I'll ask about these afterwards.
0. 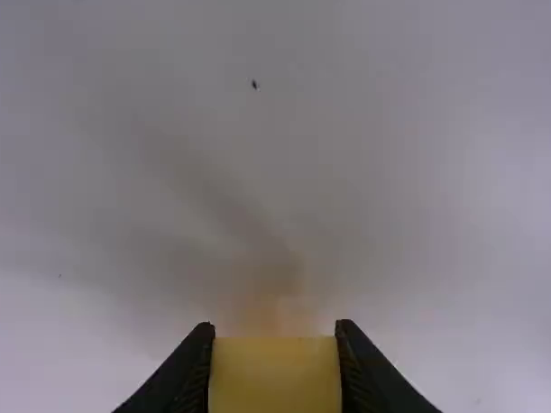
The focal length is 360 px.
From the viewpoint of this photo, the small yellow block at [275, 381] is 3.3 in away.
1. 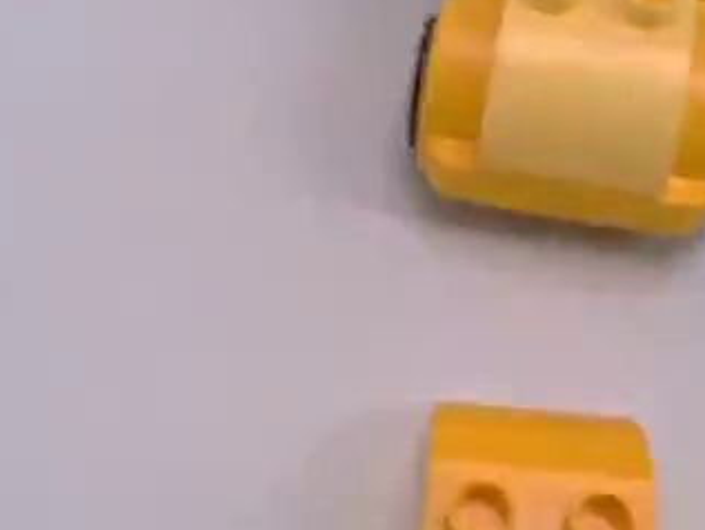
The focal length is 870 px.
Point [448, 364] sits 6.0 in from the camera.
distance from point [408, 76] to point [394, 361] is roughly 2.8 in
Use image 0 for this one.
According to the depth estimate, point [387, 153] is 3.2 in from the camera.
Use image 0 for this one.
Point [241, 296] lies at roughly 4.2 in from the camera.
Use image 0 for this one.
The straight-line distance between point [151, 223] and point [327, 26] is 2.4 in.
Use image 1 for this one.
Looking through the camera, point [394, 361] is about 6.0 in away.
